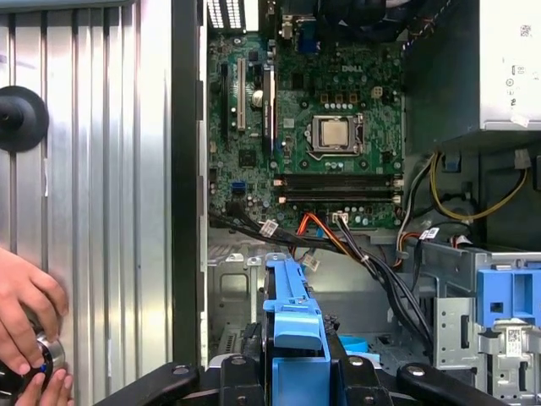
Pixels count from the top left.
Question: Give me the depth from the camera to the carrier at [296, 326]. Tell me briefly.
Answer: 4.7 inches from the camera.

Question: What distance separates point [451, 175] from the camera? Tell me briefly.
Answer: 17.1 inches, roughly.

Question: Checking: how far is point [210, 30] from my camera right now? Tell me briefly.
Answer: Roughly 16.0 inches.

